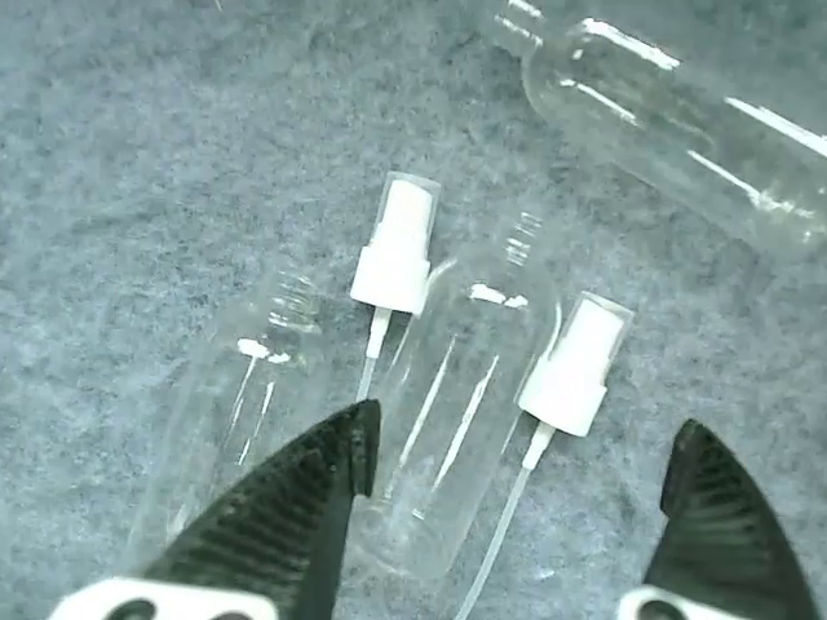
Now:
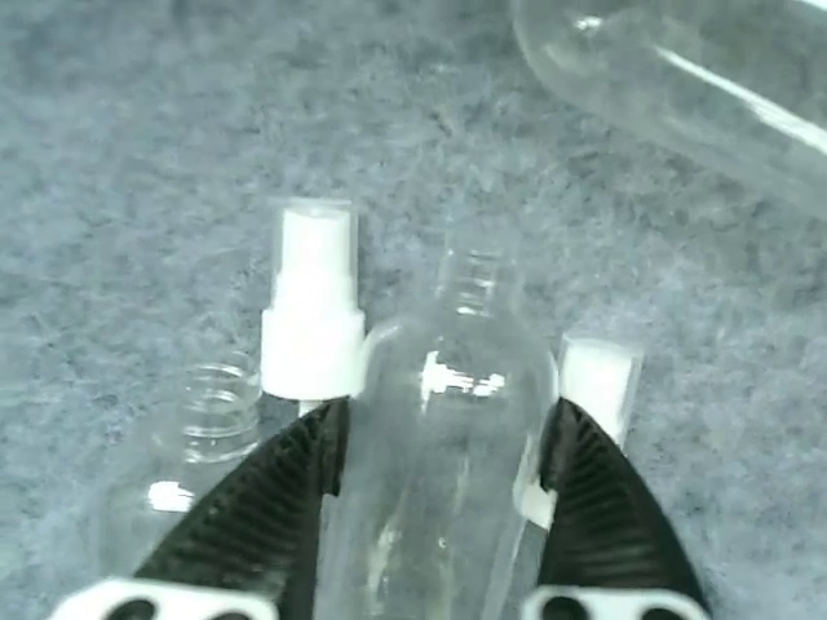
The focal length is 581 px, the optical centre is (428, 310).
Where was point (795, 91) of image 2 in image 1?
[701, 144]
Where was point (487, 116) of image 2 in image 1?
[500, 135]
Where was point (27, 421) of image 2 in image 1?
[134, 309]
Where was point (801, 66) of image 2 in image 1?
[706, 128]
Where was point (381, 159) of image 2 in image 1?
[426, 154]
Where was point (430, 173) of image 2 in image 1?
[457, 167]
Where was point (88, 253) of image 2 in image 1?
[213, 191]
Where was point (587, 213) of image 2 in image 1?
[558, 206]
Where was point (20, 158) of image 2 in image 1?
[182, 122]
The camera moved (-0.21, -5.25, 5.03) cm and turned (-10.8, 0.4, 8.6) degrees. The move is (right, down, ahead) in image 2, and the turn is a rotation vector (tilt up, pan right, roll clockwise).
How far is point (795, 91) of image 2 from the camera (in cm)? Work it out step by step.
Same point in image 1: (701, 144)
Lens distortion: small
With the camera's turn undone = (701, 144) rotated by (10.8, -0.4, -8.6) degrees = (680, -25)
Parallax in y = -25 − 91 = -116 px
Pixels from centre = -25 − 310 = -335 px
Depth = (focal length × move down − pixels from centre × move ahead) / parallax = (581 × (-5.25) − (-335) × 5.03) / (-116) = (-3050.25 − (-1685.05)) / (-116) = -1365.2 / (-116) = 11.8 cm
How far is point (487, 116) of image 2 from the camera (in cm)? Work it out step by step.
Same point in image 1: (500, 135)
Lens distortion: small
With the camera's turn undone = (500, 135) rotated by (10.8, -0.4, -8.6) degrees = (464, -2)
Parallax in y = -2 − 116 = -118 px
Pixels from centre = -2 − 310 = -312 px
Depth = (focal length × move down − pixels from centre × move ahead) / parallax = (581 × (-5.25) − (-312) × 5.03) / (-118) = (-3050.25 − (-1569.36)) / (-118) = -1480.89 / (-118) = 12.5 cm
